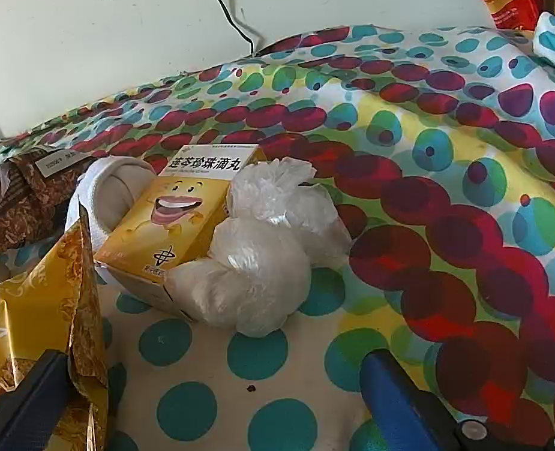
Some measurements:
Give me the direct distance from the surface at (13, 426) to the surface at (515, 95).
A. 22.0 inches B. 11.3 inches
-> B.
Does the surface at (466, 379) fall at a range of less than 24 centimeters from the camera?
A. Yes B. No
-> A.
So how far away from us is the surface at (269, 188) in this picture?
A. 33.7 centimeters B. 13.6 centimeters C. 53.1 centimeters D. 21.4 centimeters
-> B.
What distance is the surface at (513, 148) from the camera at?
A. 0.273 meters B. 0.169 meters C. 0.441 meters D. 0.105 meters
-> B.
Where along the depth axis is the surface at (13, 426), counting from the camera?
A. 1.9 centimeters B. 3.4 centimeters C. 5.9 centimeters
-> C.
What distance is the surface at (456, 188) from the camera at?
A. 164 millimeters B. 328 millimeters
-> A.
